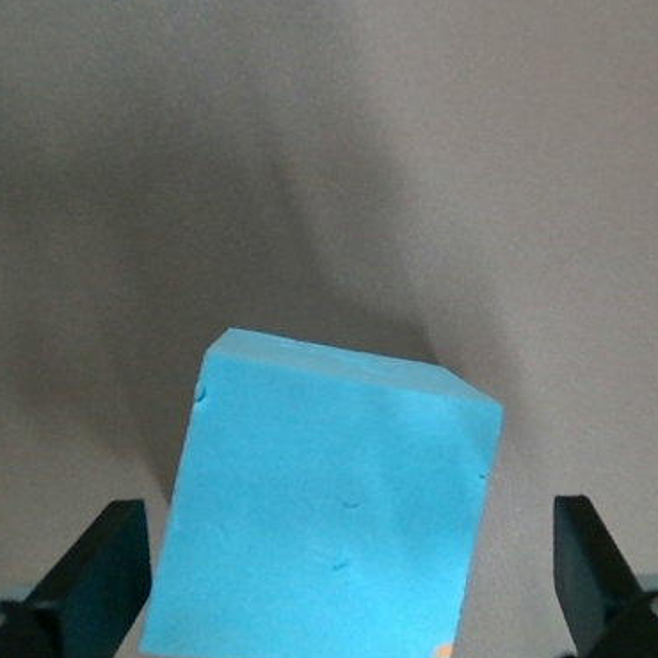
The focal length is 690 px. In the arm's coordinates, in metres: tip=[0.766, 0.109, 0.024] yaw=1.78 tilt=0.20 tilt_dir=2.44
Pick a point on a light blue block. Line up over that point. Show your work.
Light blue block: at (331, 482)
Going straight down, the gripper lands at: (351, 505)
Error right in the image ~ -0.007 m
Error up in the image ~ 0.016 m
Image right, in the arm's axes = (cos(yaw), sin(yaw)) = (cos(1.78), sin(1.78)) = (-0.208, 0.978)
Image up, in the arm's axes = (-sin(yaw), cos(yaw)) = (-0.978, -0.208)
Move = error right * image right + error up * image up = -0.007 * (-0.208, 0.978) + 0.016 * (-0.978, -0.208) = (-0.014, -0.010) m
Goal = tip + move = (0.766, 0.109) + (-0.014, -0.010) = (0.752, 0.099) m
Length of the move = sqrt((-0.014)**2 + (-0.010)**2) = 0.017 m
Already lined up (within 0.02 m)? 0.017 < 0.02, so yes
